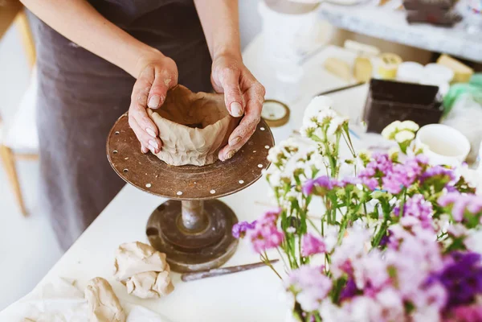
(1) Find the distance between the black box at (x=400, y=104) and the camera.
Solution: The black box at (x=400, y=104) has a depth from the camera of 128.8cm.
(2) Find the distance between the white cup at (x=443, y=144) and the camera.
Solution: The white cup at (x=443, y=144) has a depth from the camera of 121.3cm.
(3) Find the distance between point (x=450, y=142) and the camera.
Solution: Point (x=450, y=142) has a depth from the camera of 121.2cm.
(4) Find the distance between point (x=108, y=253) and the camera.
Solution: Point (x=108, y=253) has a depth from the camera of 110.4cm.
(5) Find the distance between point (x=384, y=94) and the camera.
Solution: Point (x=384, y=94) has a depth from the camera of 132.1cm.
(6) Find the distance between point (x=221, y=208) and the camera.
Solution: Point (x=221, y=208) has a depth from the camera of 118.2cm.
